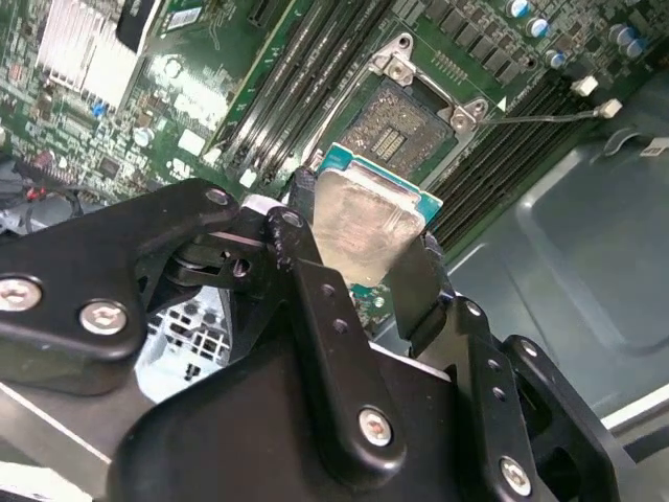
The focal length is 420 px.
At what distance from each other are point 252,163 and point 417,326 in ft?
0.52

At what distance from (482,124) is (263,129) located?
0.412 ft

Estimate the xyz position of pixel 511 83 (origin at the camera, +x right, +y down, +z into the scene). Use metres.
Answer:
(0.098, -0.090, 0.224)

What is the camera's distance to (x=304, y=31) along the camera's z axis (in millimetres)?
210

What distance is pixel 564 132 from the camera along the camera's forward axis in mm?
237

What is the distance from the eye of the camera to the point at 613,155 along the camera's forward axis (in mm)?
223

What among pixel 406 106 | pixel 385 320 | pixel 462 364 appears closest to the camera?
pixel 462 364

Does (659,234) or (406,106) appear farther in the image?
(406,106)

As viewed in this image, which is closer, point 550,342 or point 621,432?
point 621,432

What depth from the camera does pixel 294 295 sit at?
84 millimetres

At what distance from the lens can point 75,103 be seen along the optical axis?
23.4 centimetres

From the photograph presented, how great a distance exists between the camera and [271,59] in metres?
0.20

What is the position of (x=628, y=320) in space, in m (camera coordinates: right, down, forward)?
(0.123, 0.030, 0.170)

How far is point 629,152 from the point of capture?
0.21 m

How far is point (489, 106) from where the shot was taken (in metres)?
0.23

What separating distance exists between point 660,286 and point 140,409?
194 mm

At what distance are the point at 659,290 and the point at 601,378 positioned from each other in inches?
1.70

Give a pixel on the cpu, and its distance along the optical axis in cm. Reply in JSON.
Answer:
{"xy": [360, 225], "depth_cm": 14.6}
